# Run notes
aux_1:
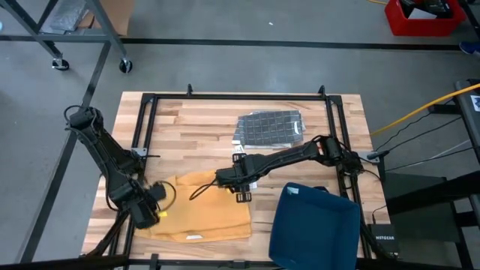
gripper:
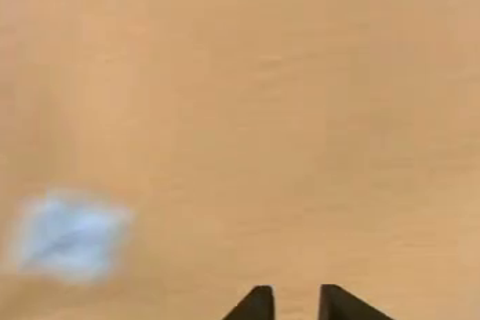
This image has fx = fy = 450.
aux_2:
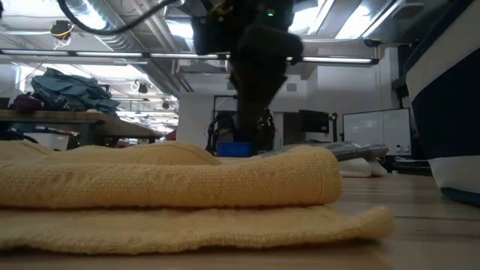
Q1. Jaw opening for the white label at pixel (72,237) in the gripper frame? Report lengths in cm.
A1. 4.4

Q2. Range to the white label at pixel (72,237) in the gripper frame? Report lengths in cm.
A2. 18.5

